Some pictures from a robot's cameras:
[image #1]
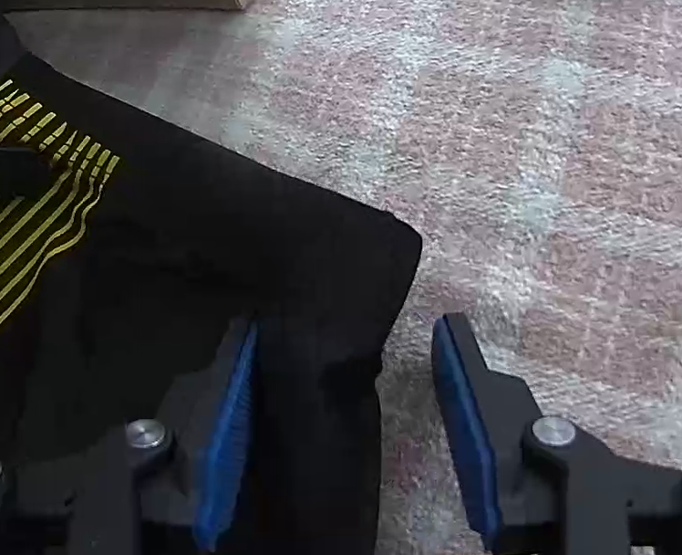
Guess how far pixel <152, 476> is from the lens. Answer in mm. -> around 78 millimetres
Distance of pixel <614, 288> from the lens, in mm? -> around 118 millimetres
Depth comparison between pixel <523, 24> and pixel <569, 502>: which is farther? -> pixel <523, 24>
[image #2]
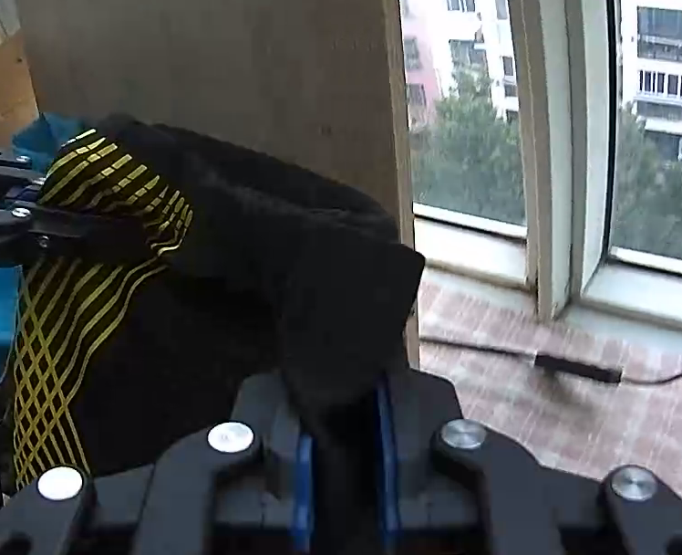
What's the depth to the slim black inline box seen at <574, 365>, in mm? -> around 381 millimetres
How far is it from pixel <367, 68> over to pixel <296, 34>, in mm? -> around 57 millimetres
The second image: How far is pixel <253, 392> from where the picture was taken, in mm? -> around 104 millimetres
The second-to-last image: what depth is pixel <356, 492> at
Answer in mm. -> around 119 millimetres
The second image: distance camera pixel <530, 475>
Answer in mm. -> around 80 millimetres
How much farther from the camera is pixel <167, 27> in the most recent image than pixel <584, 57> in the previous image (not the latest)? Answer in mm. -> 269 millimetres
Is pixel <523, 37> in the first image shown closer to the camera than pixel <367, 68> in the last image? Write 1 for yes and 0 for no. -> 1
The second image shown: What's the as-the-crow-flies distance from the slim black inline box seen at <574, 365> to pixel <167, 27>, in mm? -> around 409 millimetres
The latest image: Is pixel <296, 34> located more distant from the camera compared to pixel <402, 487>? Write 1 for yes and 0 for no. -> 1
